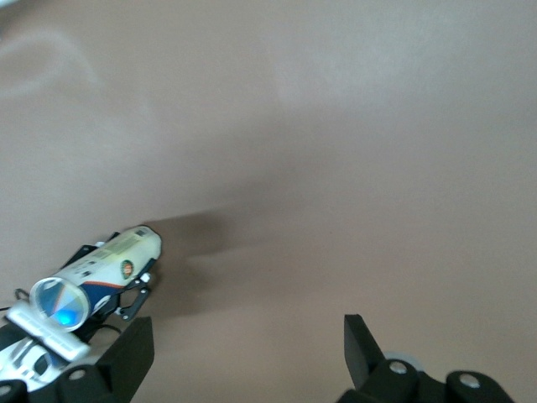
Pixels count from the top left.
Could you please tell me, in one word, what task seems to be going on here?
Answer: Grasping
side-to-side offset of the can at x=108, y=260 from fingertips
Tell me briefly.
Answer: Roughly 8.4 inches left for the can at x=108, y=260.
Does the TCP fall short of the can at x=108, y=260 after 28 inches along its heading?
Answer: no
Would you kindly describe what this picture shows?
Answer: A light-coloured cylinder with a printed label and a blue glow at one end is among black and white robot parts at the lower left, with black gripper fingers along the bottom edge and a plain beige surface behind.
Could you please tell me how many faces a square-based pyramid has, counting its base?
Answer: A square-based pyramid has five faces.
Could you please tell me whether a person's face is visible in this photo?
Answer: No, there is no person's face visible in the photo.
